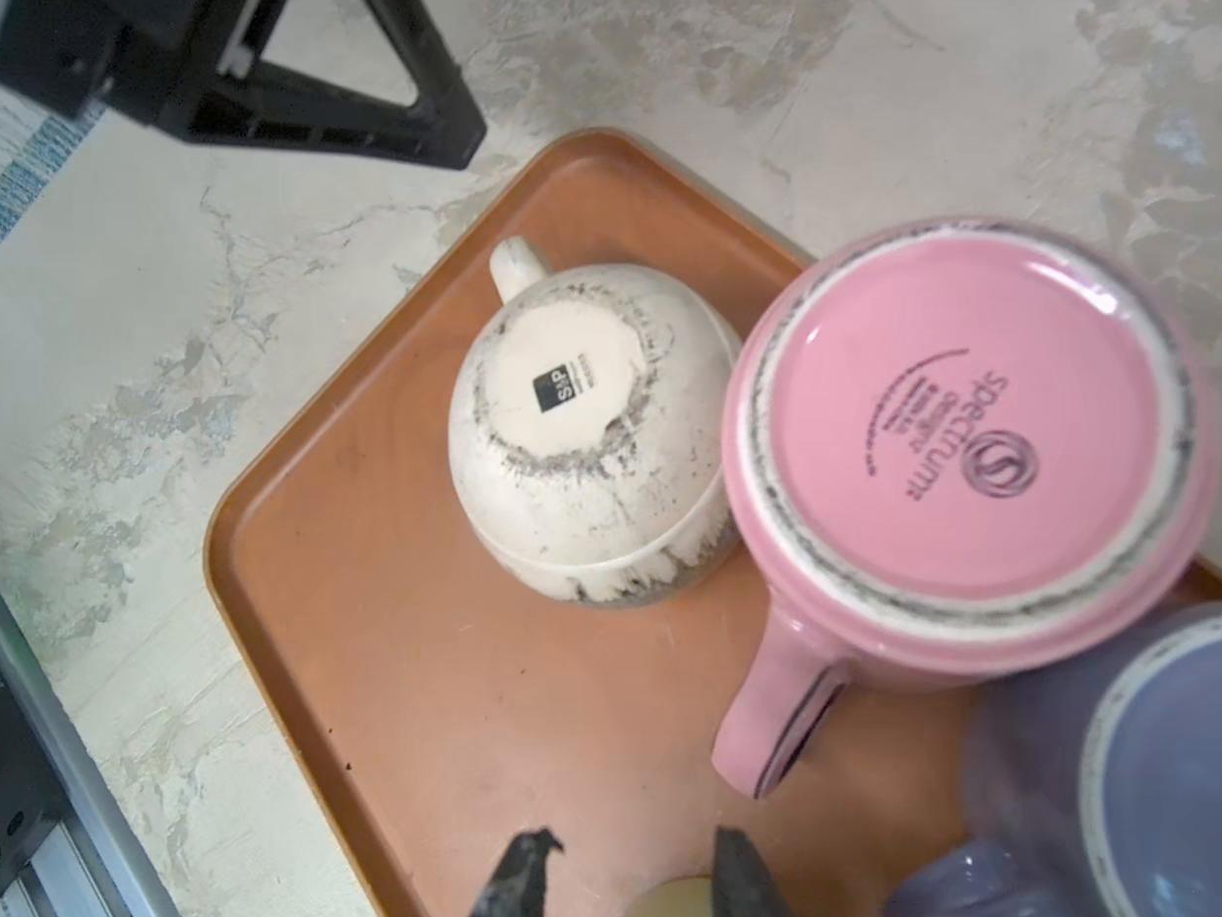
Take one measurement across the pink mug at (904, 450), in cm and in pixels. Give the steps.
Physical size ~ 7.9 cm
Endpoints: (819, 261), (1006, 673)
Apparent size = sqrt((1006 - 819)**2 + (673 - 261)**2) = 452 px
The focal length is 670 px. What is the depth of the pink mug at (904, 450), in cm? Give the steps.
Depth = focal length * physical size / apparent size = 670 * 7.9 / 452 = 11.7 cm
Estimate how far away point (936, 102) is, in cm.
27.2
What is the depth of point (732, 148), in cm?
29.5
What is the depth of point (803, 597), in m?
0.124
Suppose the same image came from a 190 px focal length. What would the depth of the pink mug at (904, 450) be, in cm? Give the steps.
Depth = focal length * physical size / apparent size = 190 * 7.9 / 452 = 3.3 cm
